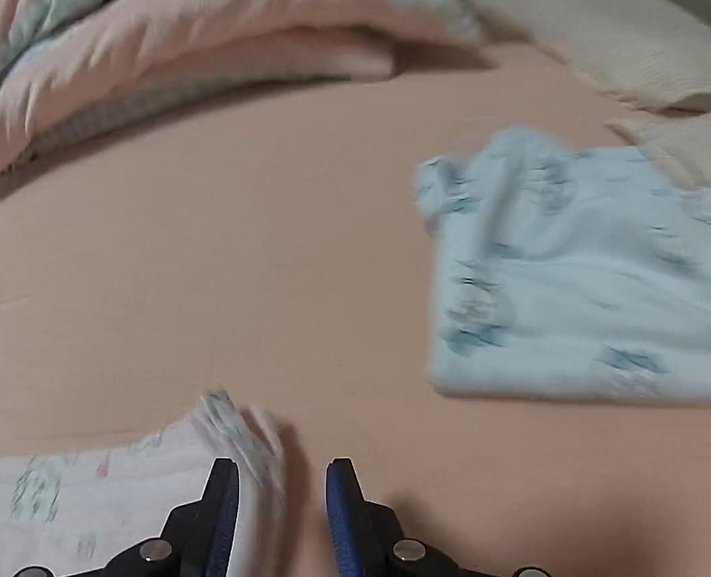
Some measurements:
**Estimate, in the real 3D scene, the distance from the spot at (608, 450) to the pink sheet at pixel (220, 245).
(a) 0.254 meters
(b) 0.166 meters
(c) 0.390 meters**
a

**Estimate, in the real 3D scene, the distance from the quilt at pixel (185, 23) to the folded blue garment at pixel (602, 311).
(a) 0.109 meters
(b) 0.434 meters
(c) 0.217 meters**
b

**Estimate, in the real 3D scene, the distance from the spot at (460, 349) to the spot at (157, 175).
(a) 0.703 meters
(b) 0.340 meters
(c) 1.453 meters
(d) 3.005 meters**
b

